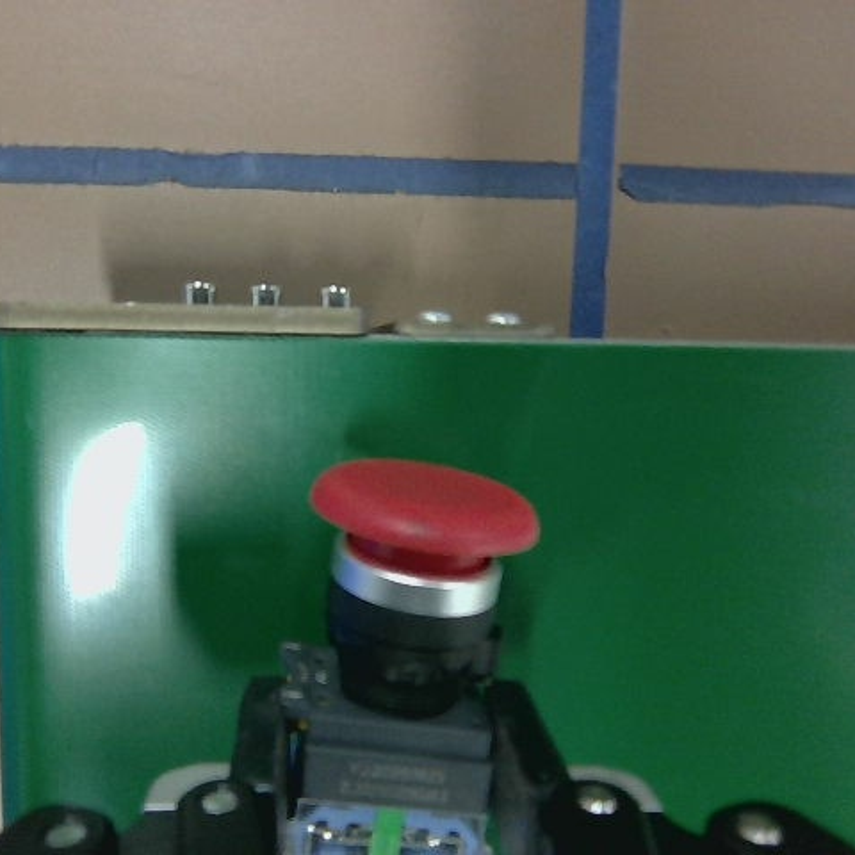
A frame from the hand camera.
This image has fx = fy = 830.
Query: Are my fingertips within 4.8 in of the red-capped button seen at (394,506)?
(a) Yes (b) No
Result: a
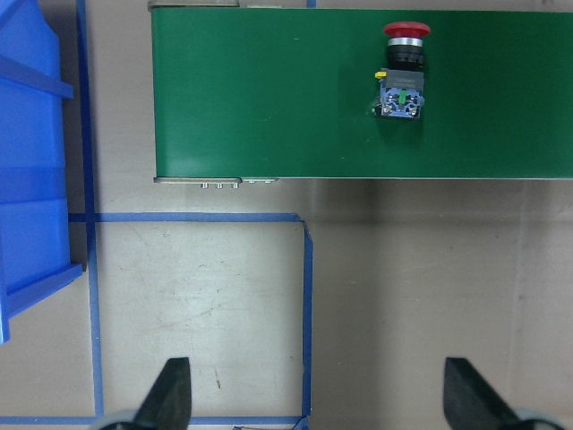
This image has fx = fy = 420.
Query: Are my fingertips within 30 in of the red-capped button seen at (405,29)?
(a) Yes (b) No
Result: a
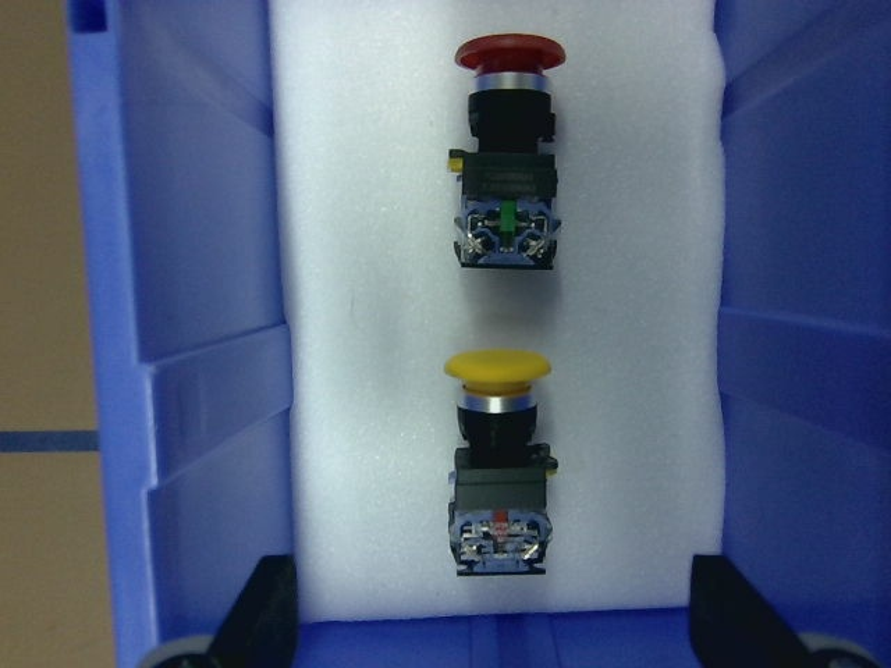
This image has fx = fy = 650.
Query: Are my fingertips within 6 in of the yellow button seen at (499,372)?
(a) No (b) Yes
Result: b
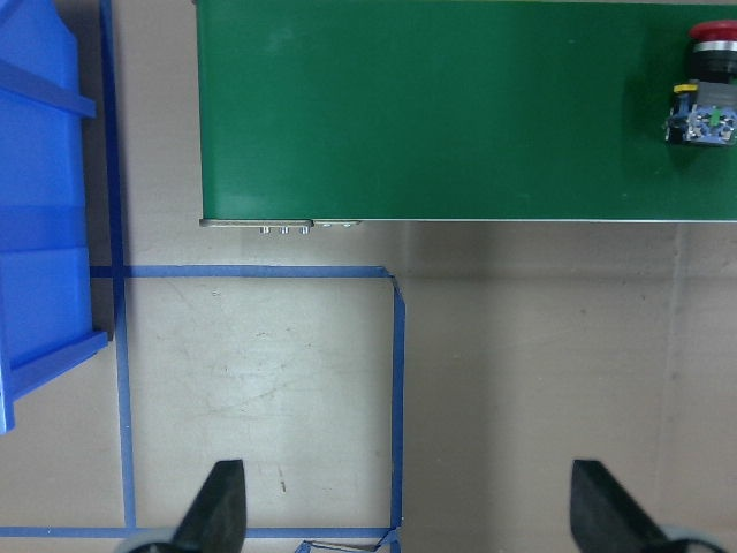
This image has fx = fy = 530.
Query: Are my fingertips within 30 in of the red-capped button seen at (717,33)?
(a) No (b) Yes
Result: b
